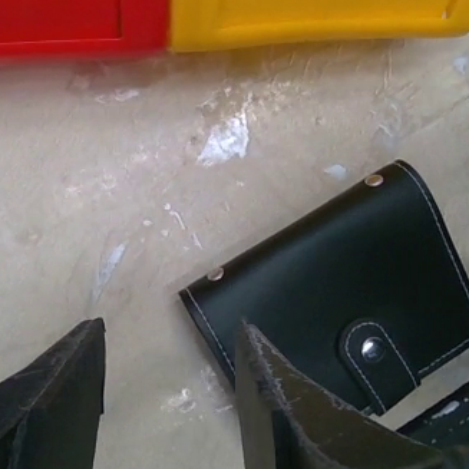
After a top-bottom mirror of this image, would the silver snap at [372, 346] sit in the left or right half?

Right

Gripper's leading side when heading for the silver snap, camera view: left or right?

Right

